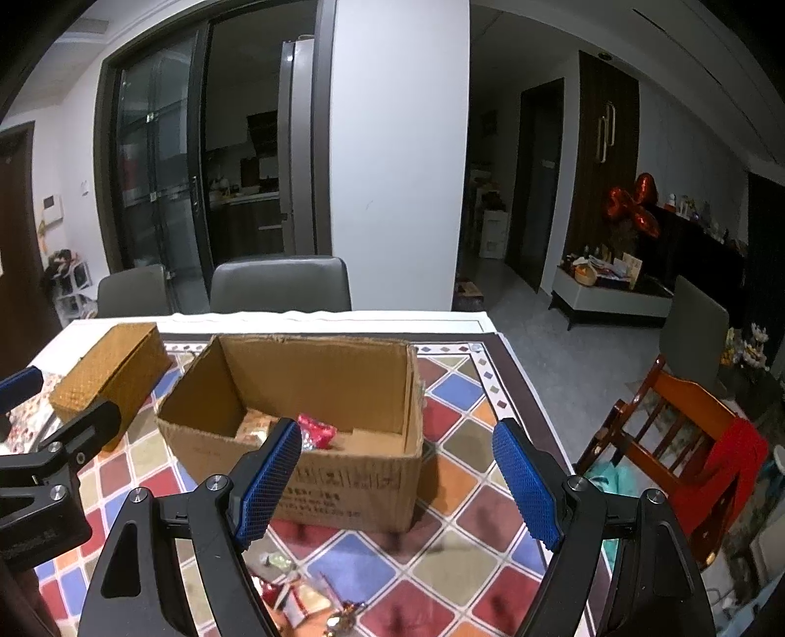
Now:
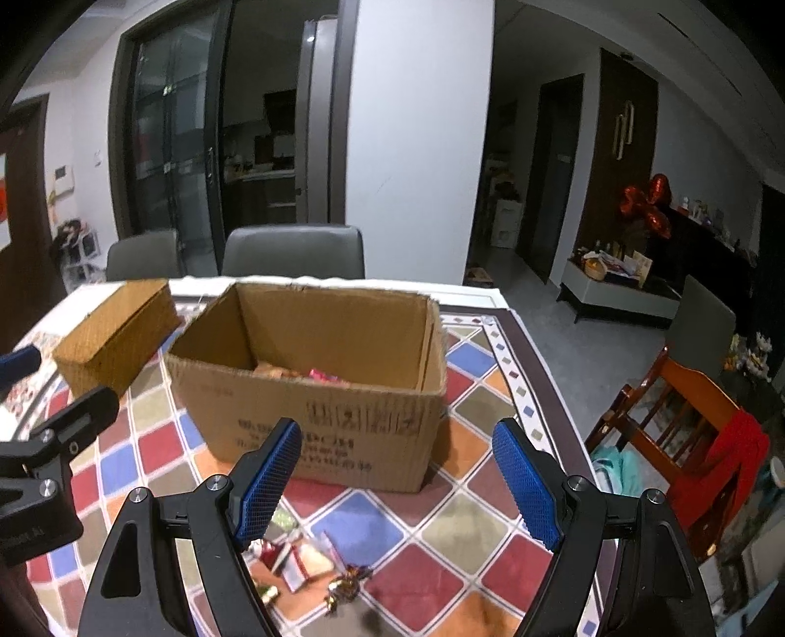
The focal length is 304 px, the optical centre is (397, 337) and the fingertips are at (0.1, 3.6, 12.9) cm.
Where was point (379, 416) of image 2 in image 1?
[359, 476]
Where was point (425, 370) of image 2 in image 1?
[408, 416]
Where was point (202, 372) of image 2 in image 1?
[191, 436]
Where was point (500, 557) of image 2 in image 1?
[490, 589]
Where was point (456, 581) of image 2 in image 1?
[447, 613]
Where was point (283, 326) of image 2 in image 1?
[268, 375]
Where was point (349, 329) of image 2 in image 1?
[332, 377]
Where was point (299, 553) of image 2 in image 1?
[297, 592]
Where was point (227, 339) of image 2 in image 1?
[215, 392]
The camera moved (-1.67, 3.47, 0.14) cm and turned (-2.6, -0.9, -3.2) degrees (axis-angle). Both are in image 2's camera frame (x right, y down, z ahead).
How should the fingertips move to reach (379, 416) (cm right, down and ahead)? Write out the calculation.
Same point in image 1: (359, 476)
Lens distortion: too large to triangulate
Estimated depth ≈ 20.4 cm
Right of the camera = (x - centre x) · depth / focal length = (379 - 397) · 20.4 / 304 = -1.2 cm
Down from the camera = (y - centre y) · depth / focal length = (416 - 337) · 20.4 / 304 = 5.3 cm
Offset = (right, down, depth) - fingertips = (-1.2, 5.3, 20.4) - (0.1, 3.6, 12.9) = (-1.3, 1.7, 7.5) cm
Is that point where the fingertips would close? no
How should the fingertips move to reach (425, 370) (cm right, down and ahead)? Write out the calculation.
Same point in image 1: (408, 416)
Lens distortion: too large to triangulate
Estimated depth ≈ 32.1 cm
Right of the camera = (x - centre x) · depth / focal length = (425 - 397) · 32.1 / 304 = 3.0 cm
Down from the camera = (y - centre y) · depth / focal length = (370 - 337) · 32.1 / 304 = 3.5 cm
Offset = (right, down, depth) - fingertips = (3.0, 3.5, 32.1) - (0.1, 3.6, 12.9) = (2.9, -0.1, 19.2) cm
Is that point where the fingertips would close? no
